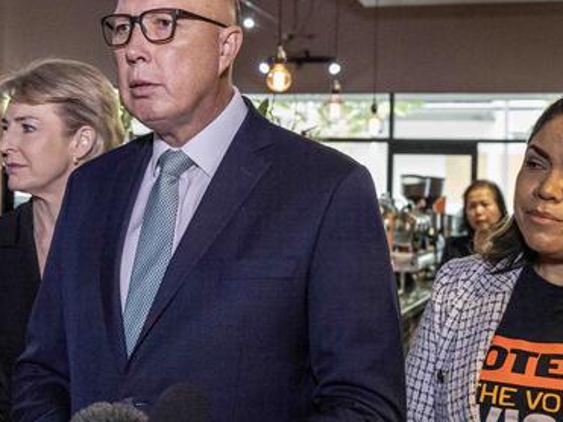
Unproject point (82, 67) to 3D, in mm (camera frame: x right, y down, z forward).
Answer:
(-457, -330, 2255)

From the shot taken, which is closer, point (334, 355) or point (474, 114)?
point (334, 355)

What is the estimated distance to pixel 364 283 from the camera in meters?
1.45

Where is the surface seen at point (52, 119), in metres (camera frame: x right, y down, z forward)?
(-0.51, -0.20, 2.17)

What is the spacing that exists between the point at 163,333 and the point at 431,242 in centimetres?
727

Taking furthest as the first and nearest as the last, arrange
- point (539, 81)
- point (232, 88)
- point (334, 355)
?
point (539, 81) > point (232, 88) > point (334, 355)

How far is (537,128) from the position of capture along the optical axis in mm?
1957

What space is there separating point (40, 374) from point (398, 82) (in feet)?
33.8

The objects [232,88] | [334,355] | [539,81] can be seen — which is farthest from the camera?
[539,81]

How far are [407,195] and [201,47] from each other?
7.00m

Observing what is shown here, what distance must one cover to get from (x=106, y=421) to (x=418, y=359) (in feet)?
3.56

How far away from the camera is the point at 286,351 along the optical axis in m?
1.47

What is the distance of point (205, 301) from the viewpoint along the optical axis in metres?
1.45

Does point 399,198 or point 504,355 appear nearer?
point 504,355

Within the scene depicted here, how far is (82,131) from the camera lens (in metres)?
2.22

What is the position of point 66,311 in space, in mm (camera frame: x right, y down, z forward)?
(-355, 166, 1617)

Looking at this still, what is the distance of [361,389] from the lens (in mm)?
1412

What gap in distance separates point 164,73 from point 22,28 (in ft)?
32.0

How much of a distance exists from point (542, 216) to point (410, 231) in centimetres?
533

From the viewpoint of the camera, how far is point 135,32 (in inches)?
61.7

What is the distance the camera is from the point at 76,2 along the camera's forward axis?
11.2 metres

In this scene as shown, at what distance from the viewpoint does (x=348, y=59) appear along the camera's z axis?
38.9ft

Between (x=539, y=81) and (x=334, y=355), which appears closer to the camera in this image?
(x=334, y=355)
